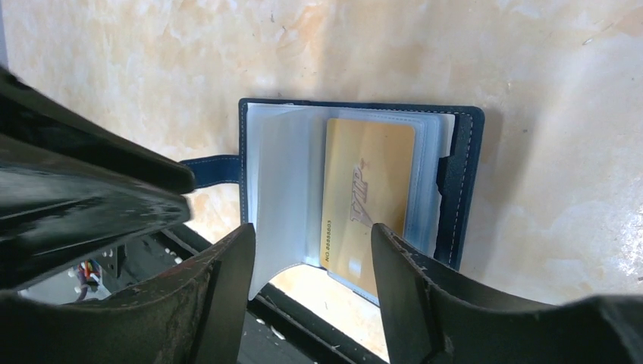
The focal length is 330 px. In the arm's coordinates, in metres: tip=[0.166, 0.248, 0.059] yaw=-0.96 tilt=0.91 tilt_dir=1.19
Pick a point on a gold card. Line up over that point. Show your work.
Gold card: pixel (368, 183)
Spot straight below the gripper: (344, 217)
Offset right in the picture ≈ 0.014 m
Offset up in the picture ≈ 0.020 m
Picture right, in the arm's axes = (cos(yaw), sin(yaw)) = (cos(-0.96), sin(-0.96)) = (0.574, -0.819)
Picture up, in the arm's axes = (-sin(yaw), cos(yaw)) = (0.819, 0.574)
Move = offset right × picture right + offset up × picture up = 0.014 × (0.574, -0.819) + 0.020 × (0.819, 0.574) = (0.024, 0.000) m
Goal = tip + move = (0.166, 0.248) + (0.024, 0.000) = (0.190, 0.248) m
Length of the move = √(0.024² + 0.000²) = 0.024 m
Lined up to begin with (within 0.02 m)? 0.024 ≥ 0.02, so no
